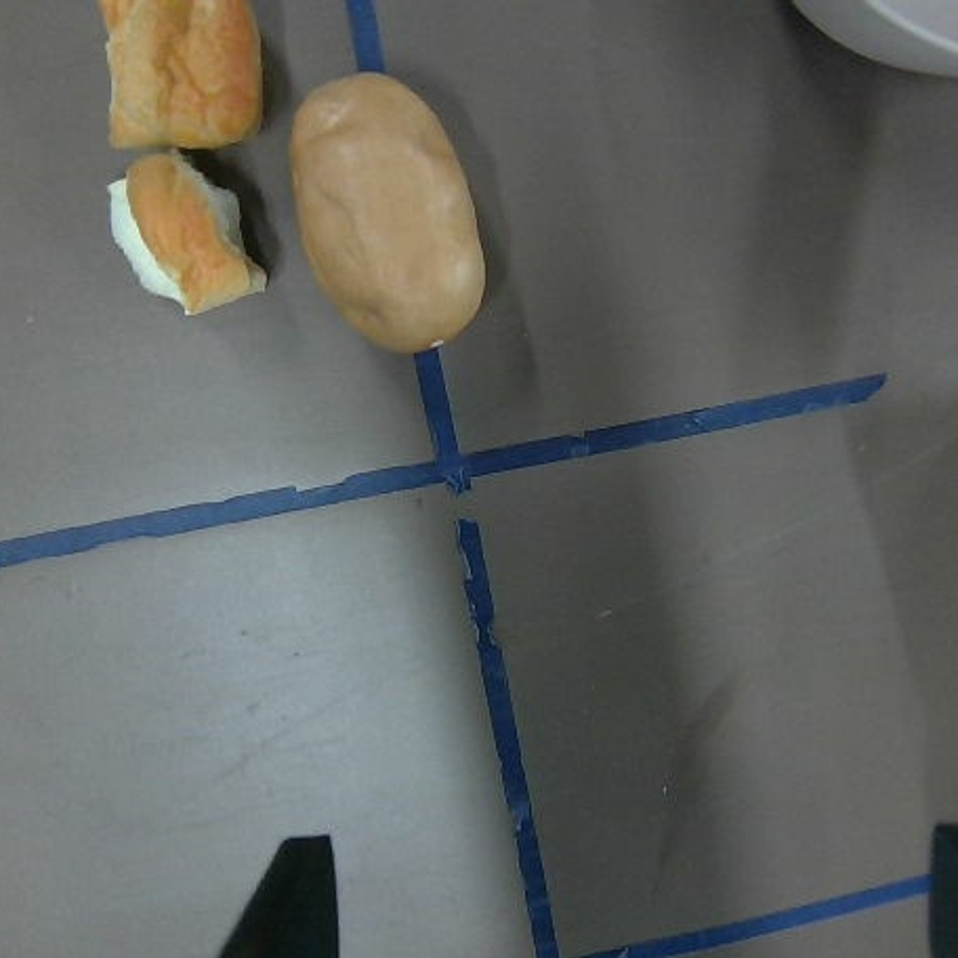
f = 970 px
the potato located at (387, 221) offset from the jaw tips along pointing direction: 17 cm
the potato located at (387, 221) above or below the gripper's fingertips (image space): above
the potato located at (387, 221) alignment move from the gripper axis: 7 cm left / 13 cm up
